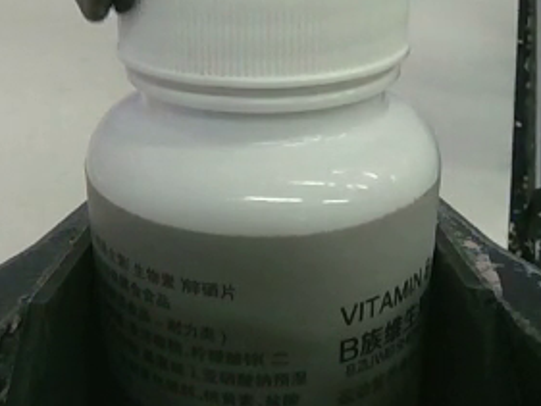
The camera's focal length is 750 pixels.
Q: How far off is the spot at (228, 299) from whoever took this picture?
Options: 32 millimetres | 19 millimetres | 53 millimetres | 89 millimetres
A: 89 millimetres
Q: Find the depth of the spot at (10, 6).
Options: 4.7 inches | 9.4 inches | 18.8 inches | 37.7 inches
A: 18.8 inches
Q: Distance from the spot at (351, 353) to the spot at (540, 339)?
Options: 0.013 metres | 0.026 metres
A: 0.026 metres
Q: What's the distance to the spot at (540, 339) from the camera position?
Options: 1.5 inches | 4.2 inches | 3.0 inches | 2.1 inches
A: 3.0 inches
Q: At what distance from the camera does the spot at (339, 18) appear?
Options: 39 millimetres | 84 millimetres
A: 84 millimetres
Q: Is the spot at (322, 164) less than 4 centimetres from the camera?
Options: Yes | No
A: No
